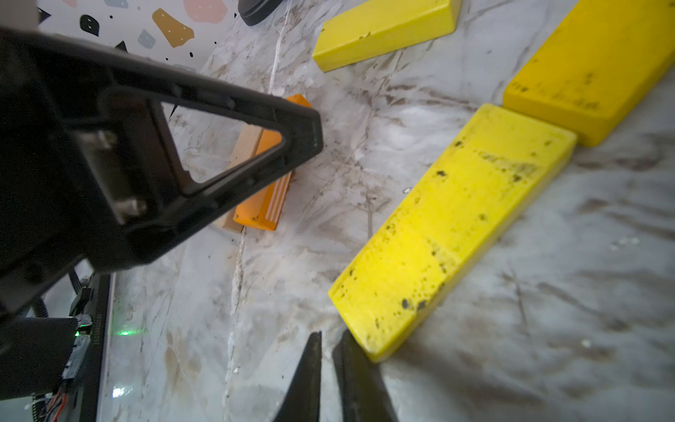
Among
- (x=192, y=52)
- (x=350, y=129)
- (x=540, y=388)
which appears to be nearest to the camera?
(x=540, y=388)

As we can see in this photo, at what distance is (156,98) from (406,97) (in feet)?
0.355

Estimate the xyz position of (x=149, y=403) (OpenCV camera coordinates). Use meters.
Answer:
(-0.127, 0.125, 0.164)

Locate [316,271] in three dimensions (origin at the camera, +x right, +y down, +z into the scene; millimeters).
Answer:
(-8, 29, 119)

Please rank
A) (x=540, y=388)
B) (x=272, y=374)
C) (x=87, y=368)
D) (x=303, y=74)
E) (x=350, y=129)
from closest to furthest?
(x=540, y=388) → (x=272, y=374) → (x=350, y=129) → (x=303, y=74) → (x=87, y=368)

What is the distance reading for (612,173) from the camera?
0.070 m

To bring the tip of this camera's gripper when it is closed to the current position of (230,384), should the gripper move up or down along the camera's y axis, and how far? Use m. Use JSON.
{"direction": "down", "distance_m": 0.038}

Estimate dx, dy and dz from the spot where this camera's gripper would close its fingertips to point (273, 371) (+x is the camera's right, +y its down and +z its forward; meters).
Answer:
(-0.029, 0.023, 0.020)

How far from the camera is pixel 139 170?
77 mm

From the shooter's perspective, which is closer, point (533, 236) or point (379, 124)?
point (533, 236)

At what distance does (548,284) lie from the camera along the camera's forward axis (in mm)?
70

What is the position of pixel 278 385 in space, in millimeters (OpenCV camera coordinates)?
(-26, 77, 111)

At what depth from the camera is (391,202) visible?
0.357ft

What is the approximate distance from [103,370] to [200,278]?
15.3 centimetres

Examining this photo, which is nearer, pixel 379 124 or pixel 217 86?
pixel 217 86

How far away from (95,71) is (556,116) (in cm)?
13.4

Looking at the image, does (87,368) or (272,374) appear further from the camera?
(87,368)

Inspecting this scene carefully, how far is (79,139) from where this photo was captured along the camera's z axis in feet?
0.212

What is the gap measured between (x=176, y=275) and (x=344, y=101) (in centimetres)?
18.9

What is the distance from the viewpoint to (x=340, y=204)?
125 millimetres

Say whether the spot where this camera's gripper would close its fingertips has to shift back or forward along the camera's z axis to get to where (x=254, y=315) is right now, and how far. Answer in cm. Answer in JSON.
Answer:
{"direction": "forward", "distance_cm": 3.9}

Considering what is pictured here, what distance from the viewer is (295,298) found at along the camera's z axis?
121 mm

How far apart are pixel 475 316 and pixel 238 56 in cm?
34.1

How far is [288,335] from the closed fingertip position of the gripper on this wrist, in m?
0.032

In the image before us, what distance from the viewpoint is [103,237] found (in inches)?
2.96

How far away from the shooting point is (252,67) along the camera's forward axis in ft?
0.837

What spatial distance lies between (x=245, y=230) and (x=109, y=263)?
88mm
